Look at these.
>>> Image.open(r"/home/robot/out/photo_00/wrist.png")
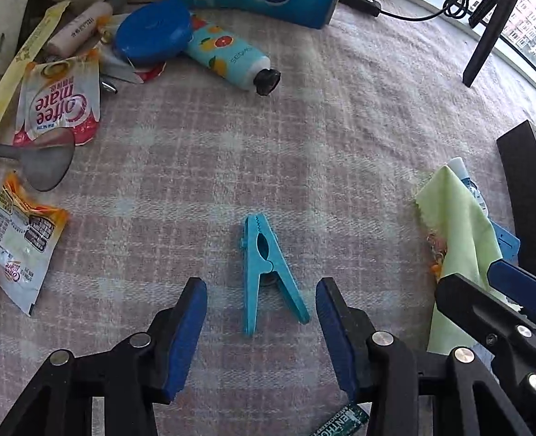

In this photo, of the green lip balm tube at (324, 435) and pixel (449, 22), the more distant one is pixel (449, 22).
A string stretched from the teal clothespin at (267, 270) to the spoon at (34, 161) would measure 14.1 cm.
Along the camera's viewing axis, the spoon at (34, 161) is 11.8 cm out.
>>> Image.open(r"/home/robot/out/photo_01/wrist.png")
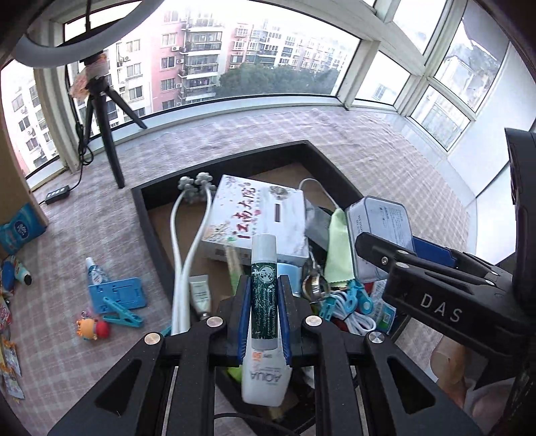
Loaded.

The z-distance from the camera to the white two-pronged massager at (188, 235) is 26.5 cm.
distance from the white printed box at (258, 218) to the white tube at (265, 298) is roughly 14.6 cm
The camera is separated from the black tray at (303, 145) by 36.7 cm.
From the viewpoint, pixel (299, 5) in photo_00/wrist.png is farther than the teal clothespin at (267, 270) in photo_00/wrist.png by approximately 4.5 cm.
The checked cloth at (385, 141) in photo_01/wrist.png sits 60.6 cm from the camera.
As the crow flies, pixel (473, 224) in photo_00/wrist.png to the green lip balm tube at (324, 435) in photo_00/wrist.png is 14.3 cm.
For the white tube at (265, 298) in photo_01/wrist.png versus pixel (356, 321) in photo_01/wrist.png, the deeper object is pixel (356, 321) in photo_01/wrist.png.
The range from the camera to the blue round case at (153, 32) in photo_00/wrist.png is 13.3 cm.
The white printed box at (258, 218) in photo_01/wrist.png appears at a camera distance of 24.6 cm.
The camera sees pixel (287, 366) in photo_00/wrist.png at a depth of 12.5 cm.
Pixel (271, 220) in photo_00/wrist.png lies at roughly 14.2 cm from the camera.
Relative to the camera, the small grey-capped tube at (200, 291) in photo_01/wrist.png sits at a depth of 22.5 cm.
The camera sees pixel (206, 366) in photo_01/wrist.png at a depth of 5.3 cm.
